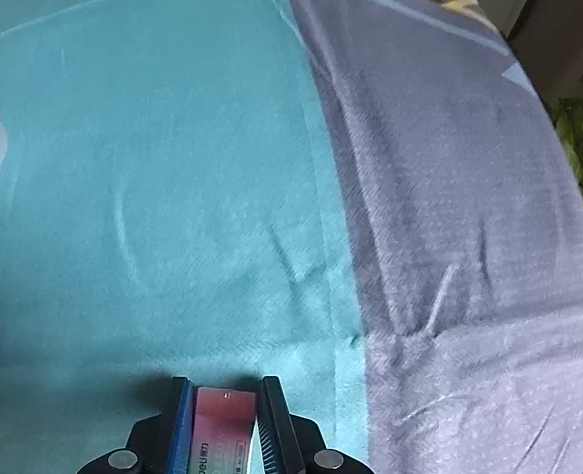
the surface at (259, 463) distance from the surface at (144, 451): 0.055 m
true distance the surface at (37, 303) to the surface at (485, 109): 0.243 m
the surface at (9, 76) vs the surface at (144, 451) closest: the surface at (144, 451)
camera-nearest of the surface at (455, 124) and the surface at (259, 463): the surface at (259, 463)
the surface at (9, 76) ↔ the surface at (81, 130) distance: 0.094 m
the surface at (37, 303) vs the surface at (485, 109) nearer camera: the surface at (37, 303)
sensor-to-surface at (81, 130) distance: 0.162 m
